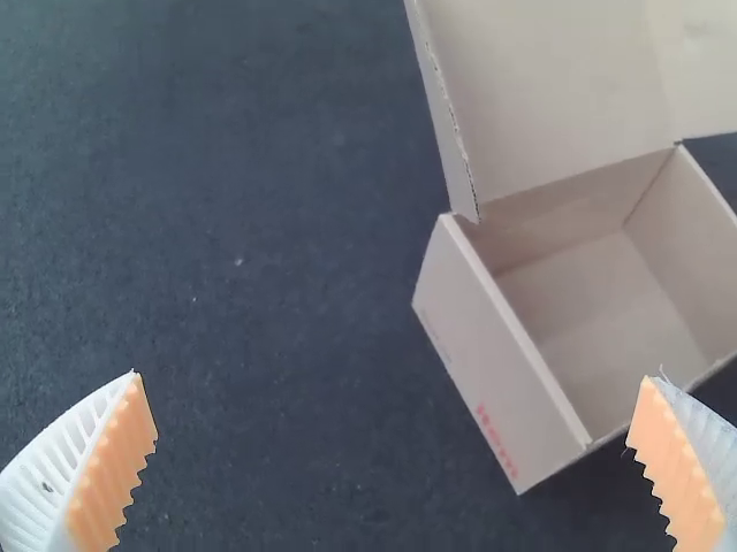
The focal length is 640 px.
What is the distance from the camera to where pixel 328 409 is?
0.325 metres

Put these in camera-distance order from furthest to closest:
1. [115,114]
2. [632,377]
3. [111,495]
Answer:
[115,114]
[632,377]
[111,495]

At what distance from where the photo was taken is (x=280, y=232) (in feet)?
1.235

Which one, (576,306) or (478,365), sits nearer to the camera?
(478,365)

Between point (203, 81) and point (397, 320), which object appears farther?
point (203, 81)

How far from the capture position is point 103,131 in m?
0.399

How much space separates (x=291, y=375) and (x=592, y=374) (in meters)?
0.173

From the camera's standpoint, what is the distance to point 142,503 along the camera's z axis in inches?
11.11

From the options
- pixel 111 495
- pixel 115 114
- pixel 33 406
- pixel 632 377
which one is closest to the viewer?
pixel 111 495

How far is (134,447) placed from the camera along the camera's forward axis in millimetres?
113

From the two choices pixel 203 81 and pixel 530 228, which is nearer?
pixel 530 228

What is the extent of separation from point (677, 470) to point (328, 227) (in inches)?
12.00

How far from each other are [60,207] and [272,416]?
0.666ft

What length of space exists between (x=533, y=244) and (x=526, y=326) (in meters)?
0.048

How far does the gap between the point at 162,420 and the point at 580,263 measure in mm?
271

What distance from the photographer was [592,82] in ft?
0.978

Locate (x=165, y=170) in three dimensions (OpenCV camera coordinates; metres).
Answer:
(-0.153, -0.077, 0.388)

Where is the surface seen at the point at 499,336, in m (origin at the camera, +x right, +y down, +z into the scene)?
(0.045, 0.021, 0.276)

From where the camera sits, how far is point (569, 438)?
24.8 centimetres

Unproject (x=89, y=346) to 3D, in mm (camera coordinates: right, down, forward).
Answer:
(-174, 34, 319)

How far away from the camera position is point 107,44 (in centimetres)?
44.9

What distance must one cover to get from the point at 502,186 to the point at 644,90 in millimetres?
109

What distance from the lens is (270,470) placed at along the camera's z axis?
11.95 inches
